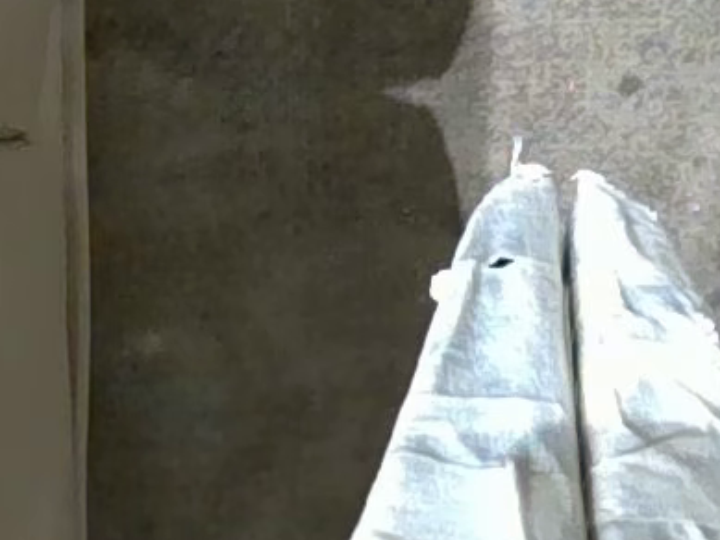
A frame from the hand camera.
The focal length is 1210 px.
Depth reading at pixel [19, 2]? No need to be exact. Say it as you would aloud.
thirty-four centimetres

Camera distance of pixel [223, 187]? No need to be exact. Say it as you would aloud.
fifty-four centimetres

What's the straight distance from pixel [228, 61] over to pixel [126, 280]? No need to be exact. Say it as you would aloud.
eleven centimetres

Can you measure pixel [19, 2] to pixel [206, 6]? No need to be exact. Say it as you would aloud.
twenty centimetres

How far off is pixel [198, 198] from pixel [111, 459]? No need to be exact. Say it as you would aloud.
thirteen centimetres

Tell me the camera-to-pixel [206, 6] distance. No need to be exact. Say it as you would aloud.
fifty-four centimetres

